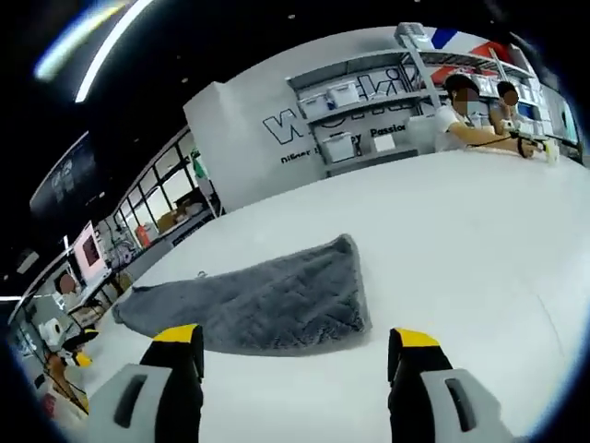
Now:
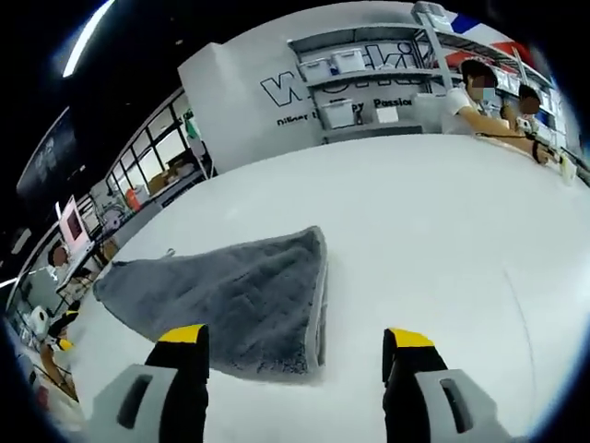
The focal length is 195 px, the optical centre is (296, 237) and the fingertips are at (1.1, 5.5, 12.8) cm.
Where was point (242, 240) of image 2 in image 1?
[279, 255]
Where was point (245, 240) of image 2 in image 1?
[282, 255]
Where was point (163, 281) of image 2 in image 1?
[201, 296]
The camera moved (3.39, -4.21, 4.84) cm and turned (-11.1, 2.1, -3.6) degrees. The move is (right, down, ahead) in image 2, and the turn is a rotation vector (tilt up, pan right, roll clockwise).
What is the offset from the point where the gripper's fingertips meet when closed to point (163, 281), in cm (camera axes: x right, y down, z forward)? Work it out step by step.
Same point in image 1: (201, 296)
Lens distortion: too large to triangulate
Depth by eye: about 24.4 cm
Right of the camera: about -20.5 cm
Down from the camera: about 6.9 cm
Offset = (right, down, depth) - fingertips = (-20.5, 6.9, 24.4) - (1.1, 5.5, 12.8) = (-21.6, 1.4, 11.6) cm
Between the fingers? no
